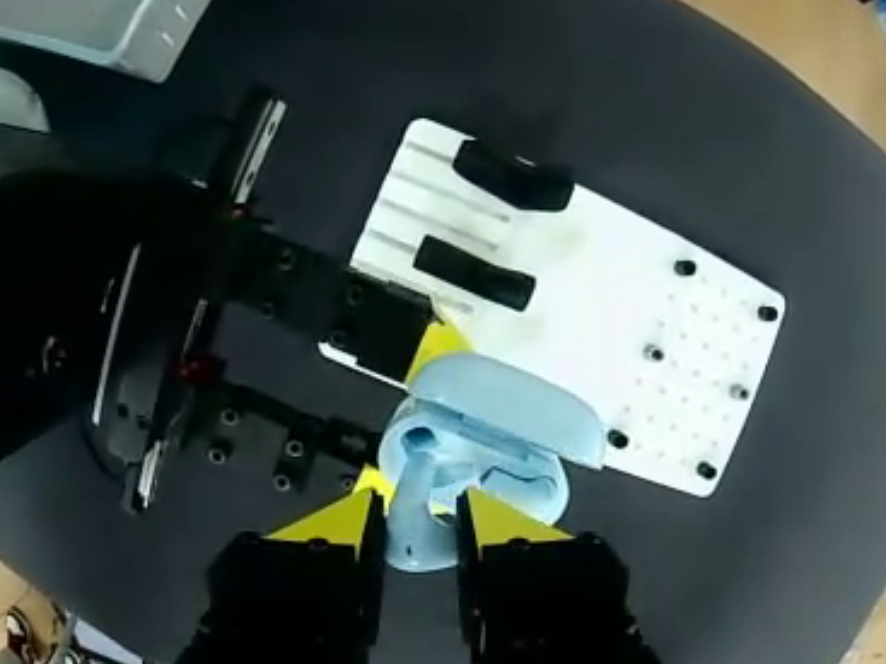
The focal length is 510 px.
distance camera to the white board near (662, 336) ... 31.2 centimetres
